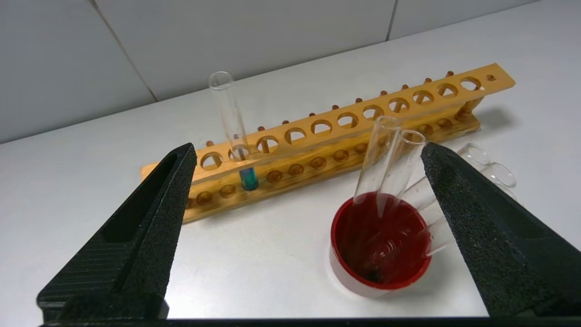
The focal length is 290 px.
[request] Checking: how far is point (168, 203) from my camera right now? (in cm)
[reply] About 9.0 centimeters
[request] Of point (404, 91) and point (72, 126), which is a longer way from the camera?
[reply] Point (72, 126)
[request] What is the distance between the camera and point (270, 189)? (in cm)
[reply] About 35.8 centimeters
[request] Give me the range from the camera to point (357, 47). (in cm)
[reply] About 49.7 centimeters
[request] Checking: how far is point (423, 32) from my camera right now? (in cm)
[reply] About 51.1 centimeters
[request] Tell me the distance from the camera to point (566, 274). (in cm)
[reply] About 6.4 centimeters
